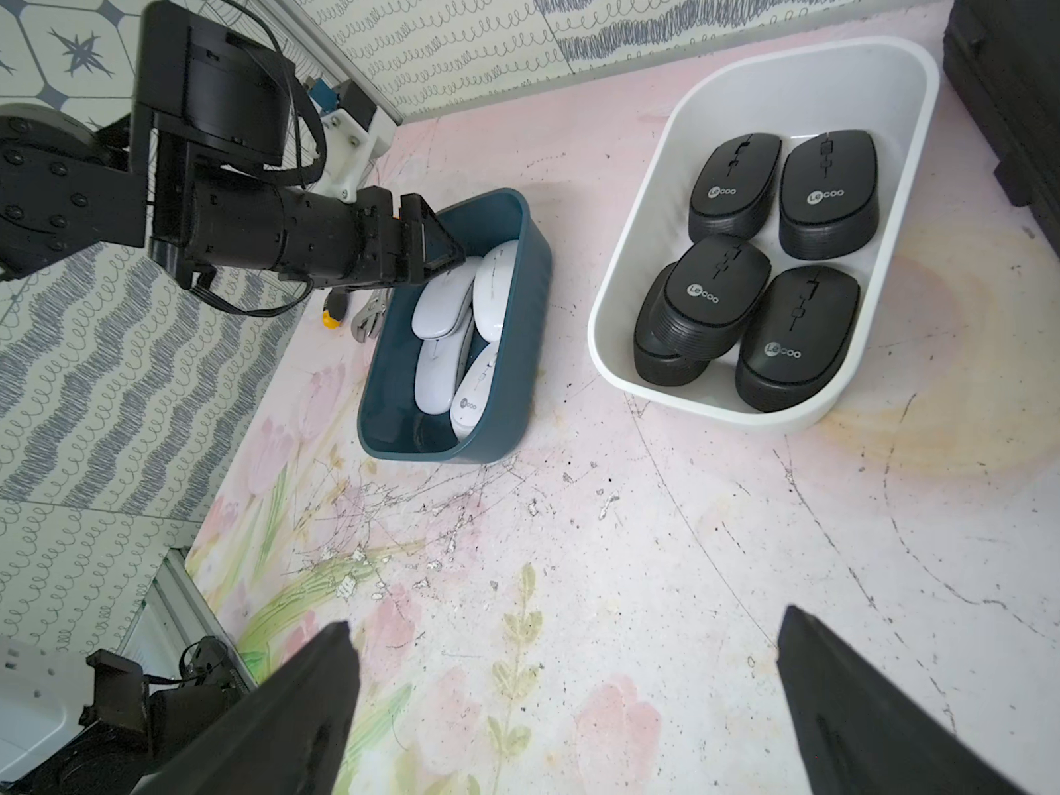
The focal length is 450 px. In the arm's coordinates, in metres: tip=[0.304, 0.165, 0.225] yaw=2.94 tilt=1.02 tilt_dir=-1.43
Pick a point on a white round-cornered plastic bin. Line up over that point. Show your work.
White round-cornered plastic bin: pixel (859, 84)
Where the gripper would land: (737, 635)
Offset right in the image ≈ 0.136 m
Offset up in the image ≈ 0.302 m
Image right, in the arm's axes = (cos(yaw), sin(yaw)) = (cos(2.94), sin(2.94)) = (-0.980, 0.200)
Image up, in the arm's axes = (-sin(yaw), cos(yaw)) = (-0.200, -0.980)
Move = offset right × image right + offset up × image up = 0.136 × (-0.980, 0.200) + 0.302 × (-0.200, -0.980) = (-0.194, -0.269) m
New position = tip + move = (0.304, 0.165) + (-0.194, -0.269) = (0.110, -0.104) m
Distance to move = √((-0.194)² + (-0.269)²) = 0.332 m
Lined up to begin with (within 0.02 m)? 0.332 ≥ 0.02, so no
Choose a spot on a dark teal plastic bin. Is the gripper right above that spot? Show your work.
Dark teal plastic bin: pixel (400, 434)
Where the gripper would land: (737, 635)
Offset right in the image ≈ -0.286 m
Offset up in the image ≈ 0.161 m
Image right, in the arm's axes = (cos(yaw), sin(yaw)) = (cos(2.94), sin(2.94)) = (-0.980, 0.200)
Image up, in the arm's axes = (-sin(yaw), cos(yaw)) = (-0.200, -0.980)
Move = offset right × image right + offset up × image up = -0.286 × (-0.980, 0.200) + 0.161 × (-0.200, -0.980) = (0.248, -0.215) m
New position = tip + move = (0.304, 0.165) + (0.248, -0.215) = (0.552, -0.050) m
Distance to move = √(0.248² + (-0.215)²) = 0.328 m
Lined up (within 0.02 m)? 0.328 ≥ 0.02, so no
